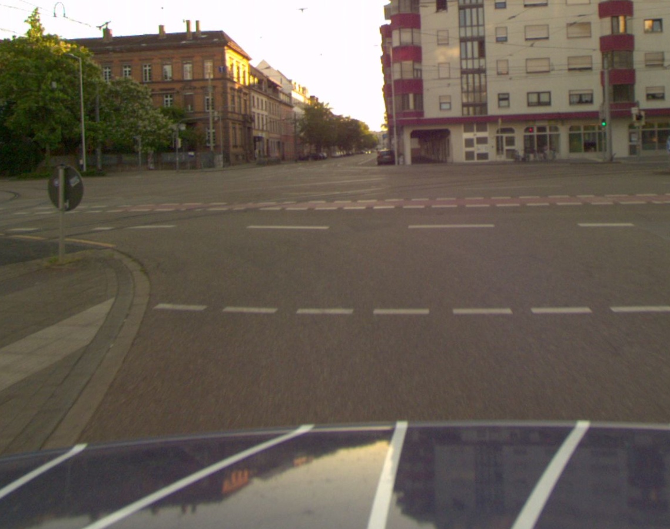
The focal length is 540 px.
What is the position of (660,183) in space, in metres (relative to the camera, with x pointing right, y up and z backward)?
(10.51, 2.48, -15.93)

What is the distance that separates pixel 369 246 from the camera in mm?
8728

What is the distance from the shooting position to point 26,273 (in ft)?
25.7

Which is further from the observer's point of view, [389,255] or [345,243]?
[345,243]

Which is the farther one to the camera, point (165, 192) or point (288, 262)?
point (165, 192)

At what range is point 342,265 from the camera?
751 cm

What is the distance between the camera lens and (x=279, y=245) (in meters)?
9.04

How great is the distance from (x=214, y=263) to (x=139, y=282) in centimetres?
112

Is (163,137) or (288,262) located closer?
(288,262)

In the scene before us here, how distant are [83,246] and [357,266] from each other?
5141mm

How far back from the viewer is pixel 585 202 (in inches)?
497

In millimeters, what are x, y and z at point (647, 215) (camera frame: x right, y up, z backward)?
(6573, 946, -10543)

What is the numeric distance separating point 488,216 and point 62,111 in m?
48.6

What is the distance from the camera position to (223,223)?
1205 centimetres

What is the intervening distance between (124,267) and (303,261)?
2.40 m

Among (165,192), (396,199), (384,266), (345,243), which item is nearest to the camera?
(384,266)

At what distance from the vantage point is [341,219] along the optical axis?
39.9 feet

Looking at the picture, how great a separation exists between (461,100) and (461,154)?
4578mm

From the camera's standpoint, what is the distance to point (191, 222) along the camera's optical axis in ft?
41.2

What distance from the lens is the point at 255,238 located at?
995 centimetres

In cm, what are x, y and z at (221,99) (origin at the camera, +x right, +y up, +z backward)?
(-1396, 2066, -6671)

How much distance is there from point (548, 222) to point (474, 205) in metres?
3.05

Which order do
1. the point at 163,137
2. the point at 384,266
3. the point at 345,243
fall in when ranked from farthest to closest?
the point at 163,137, the point at 345,243, the point at 384,266
